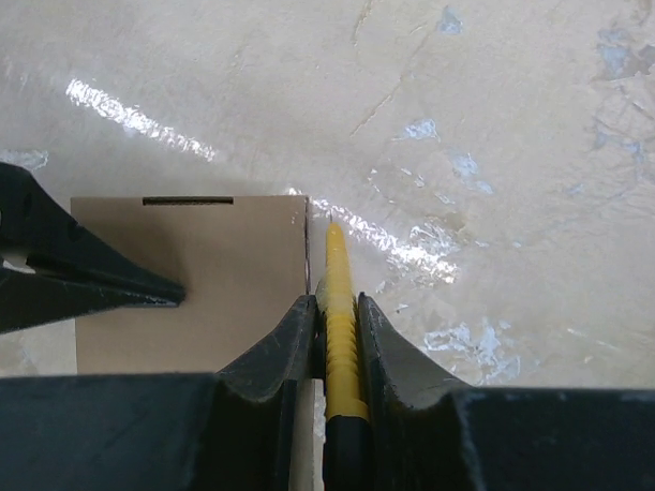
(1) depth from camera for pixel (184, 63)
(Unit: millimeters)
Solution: Looks like 267 millimeters.
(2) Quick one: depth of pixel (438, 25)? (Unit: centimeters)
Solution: Roughly 26.8 centimeters from the viewpoint.
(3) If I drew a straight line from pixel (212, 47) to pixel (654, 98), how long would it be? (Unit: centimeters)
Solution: 28.8 centimeters
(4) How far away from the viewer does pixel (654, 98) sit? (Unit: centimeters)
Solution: I'd estimate 27.0 centimeters.
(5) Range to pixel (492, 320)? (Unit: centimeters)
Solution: It's about 27.2 centimeters away.
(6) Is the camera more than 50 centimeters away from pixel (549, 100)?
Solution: no
